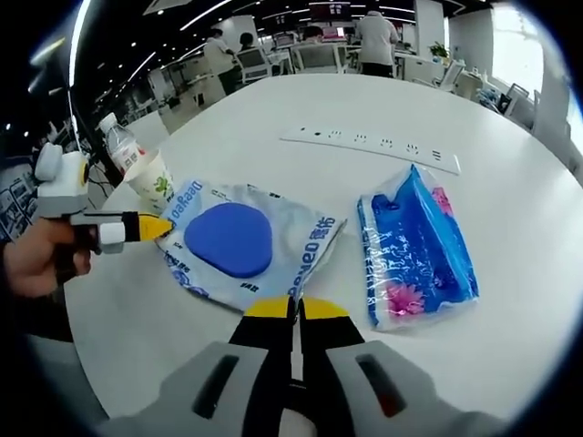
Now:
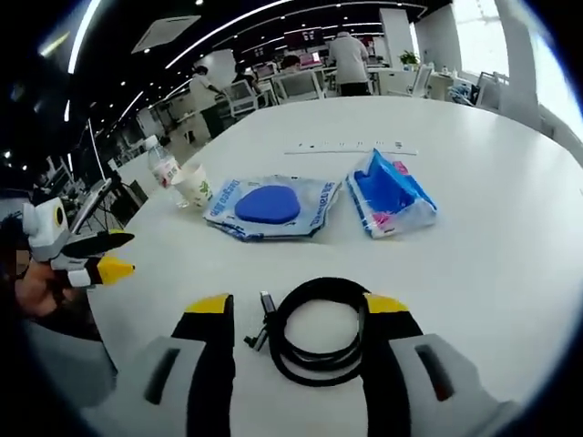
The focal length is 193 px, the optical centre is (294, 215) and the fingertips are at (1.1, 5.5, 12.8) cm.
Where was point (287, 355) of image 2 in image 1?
out of view
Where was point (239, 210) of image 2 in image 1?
[188, 238]
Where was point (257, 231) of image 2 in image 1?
[202, 284]
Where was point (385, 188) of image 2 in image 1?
[417, 233]
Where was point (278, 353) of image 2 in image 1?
out of view
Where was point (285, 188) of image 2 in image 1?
[257, 212]
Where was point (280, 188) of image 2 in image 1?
[250, 210]
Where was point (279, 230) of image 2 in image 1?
[232, 295]
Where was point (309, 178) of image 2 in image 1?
[297, 202]
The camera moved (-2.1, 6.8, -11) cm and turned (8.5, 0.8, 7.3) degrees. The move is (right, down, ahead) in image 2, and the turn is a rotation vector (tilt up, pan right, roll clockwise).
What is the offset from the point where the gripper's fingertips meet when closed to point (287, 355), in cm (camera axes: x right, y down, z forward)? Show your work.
In image 1: out of view, so can't triangulate
Estimated depth ~ 13.6 cm
Right of the camera ~ -0.7 cm
Down from the camera ~ 12.3 cm
From the fingertips = (right, down, depth) - fingertips = (-0.7, 12.3, 13.6) - (1.1, 5.5, 12.8) = (-1.8, 6.8, 0.8) cm
Between the fingers? no
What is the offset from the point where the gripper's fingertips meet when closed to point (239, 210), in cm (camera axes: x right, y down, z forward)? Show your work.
In image 1: (188, 238)
Lens distortion: large, but it has little effect on this depth
Without the rotation = (188, 238) rotated by (-8.5, -0.8, -7.3) degrees = (187, 282)
Disparity in y = 282 - 210 = 72 px
Pixels from centre = 282 - 215 = 67 px
Depth = (focal length * move down - pixels from centre * move ahead) / disparity = (193 * 6.8 - 67 * (-11)) / 72 = (1312.4 - (-737)) / 72 = 2049.4 / 72 = 28.5 cm
Right of the camera ~ -8.5 cm
Down from the camera ~ -0.7 cm
From the fingertips = (right, down, depth) - fingertips = (-8.5, -0.7, 28.5) - (1.1, 5.5, 12.8) = (-9.6, -6.2, 15.7) cm
Between the fingers? no
